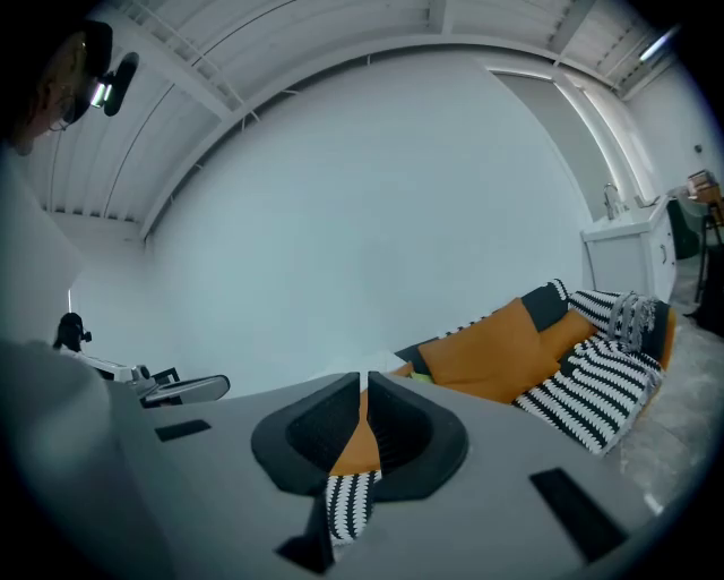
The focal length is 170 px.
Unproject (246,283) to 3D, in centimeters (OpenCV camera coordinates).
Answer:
(-77.0, -3.2, 100.9)

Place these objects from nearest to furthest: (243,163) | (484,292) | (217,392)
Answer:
(217,392), (484,292), (243,163)

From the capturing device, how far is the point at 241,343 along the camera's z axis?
1047 mm

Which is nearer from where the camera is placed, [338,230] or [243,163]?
[338,230]

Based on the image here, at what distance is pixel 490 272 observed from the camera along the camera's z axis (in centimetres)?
75.0

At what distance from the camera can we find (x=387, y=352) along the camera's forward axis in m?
0.807

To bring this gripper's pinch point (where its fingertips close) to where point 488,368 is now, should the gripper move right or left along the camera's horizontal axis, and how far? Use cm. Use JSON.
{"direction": "right", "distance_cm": 49.1}

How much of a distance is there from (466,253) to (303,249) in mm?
864

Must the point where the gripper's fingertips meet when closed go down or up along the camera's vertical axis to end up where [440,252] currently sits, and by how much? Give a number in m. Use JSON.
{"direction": "up", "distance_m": 0.234}

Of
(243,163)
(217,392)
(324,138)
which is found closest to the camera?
(217,392)

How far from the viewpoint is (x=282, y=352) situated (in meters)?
0.982

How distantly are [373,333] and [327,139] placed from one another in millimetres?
1199

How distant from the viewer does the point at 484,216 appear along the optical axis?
0.738 meters

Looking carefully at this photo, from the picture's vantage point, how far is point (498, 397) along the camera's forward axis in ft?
1.522

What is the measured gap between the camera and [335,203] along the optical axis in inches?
34.41

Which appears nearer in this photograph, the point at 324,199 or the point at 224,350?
the point at 324,199

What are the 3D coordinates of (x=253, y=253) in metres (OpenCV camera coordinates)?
(-0.698, -0.228, 0.986)

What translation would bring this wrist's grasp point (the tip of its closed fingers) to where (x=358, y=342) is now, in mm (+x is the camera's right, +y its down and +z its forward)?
(-15, 237, 783)

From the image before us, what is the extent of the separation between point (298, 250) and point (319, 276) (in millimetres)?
202

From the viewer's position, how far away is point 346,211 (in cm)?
86.6

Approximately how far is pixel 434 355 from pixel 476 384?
207 millimetres

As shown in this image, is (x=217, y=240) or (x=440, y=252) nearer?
(x=440, y=252)

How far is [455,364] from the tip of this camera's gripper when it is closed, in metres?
0.680

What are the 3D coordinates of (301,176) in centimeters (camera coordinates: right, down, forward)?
(-37.0, -68.6, 90.2)

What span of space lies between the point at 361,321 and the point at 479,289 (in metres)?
0.627

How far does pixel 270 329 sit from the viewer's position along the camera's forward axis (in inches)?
38.88

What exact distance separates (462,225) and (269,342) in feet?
4.283
